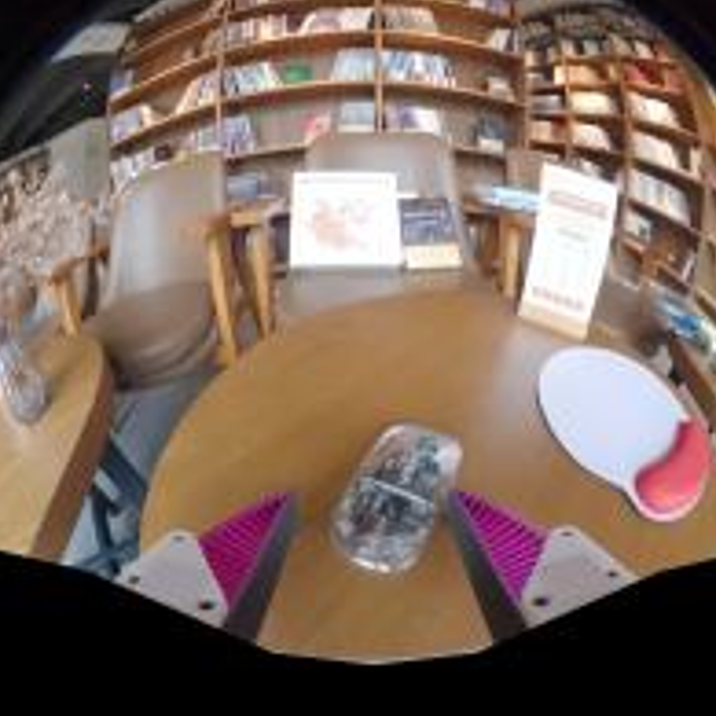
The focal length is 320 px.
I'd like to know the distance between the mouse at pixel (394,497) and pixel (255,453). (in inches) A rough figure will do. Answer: 5 in
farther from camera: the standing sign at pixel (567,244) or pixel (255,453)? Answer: The standing sign at pixel (567,244)
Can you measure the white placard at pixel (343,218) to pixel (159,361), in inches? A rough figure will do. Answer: 23 in
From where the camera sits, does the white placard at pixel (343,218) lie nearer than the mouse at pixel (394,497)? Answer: No
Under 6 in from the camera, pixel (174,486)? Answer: No
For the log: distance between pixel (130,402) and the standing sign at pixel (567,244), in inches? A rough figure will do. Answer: 56 in
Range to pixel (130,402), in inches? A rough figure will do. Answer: 41 in
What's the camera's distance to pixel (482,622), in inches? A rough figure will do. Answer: 5 in
